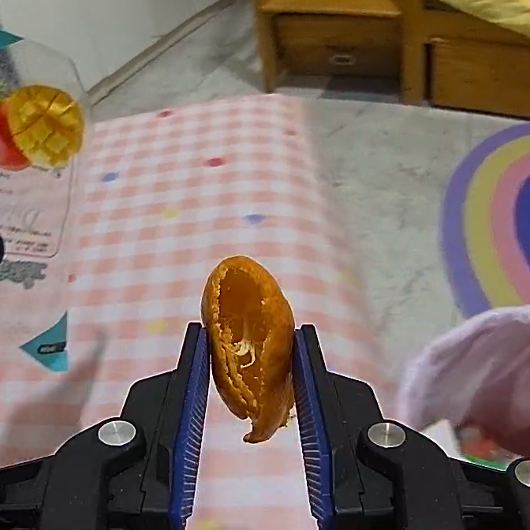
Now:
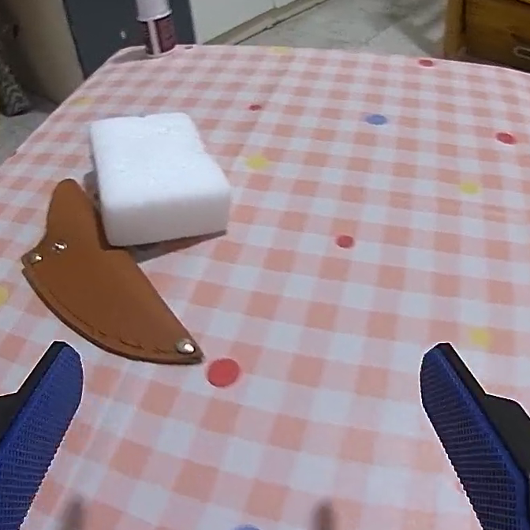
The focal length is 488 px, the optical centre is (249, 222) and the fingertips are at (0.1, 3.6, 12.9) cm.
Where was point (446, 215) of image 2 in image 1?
[146, 240]
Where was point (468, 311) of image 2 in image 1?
[148, 310]
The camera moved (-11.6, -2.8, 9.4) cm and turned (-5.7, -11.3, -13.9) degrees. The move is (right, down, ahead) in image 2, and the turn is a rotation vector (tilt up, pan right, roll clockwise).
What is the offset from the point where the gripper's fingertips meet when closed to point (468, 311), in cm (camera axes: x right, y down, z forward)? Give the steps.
Match in image 1: (148, 310)
Lens distortion: too large to triangulate
Estimated depth ≈ 21.6 cm
Right of the camera ≈ 10.5 cm
Down from the camera ≈ 4.3 cm
Offset = (right, down, depth) - fingertips = (10.5, 4.3, 21.6) - (0.1, 3.6, 12.9) = (10.4, 0.7, 8.7) cm
Would closing now pinch that exact spot? no
